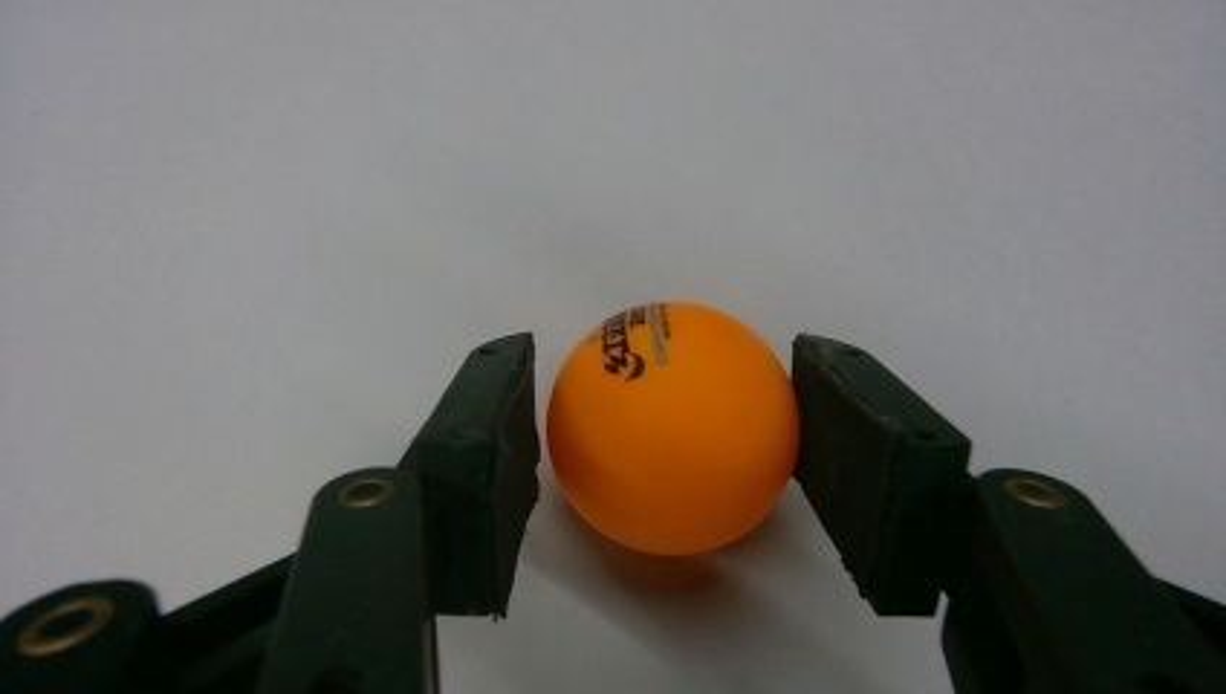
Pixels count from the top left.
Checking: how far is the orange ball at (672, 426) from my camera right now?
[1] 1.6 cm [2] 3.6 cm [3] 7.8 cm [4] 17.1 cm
[3] 7.8 cm

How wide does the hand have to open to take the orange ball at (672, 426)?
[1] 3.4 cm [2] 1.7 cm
[1] 3.4 cm

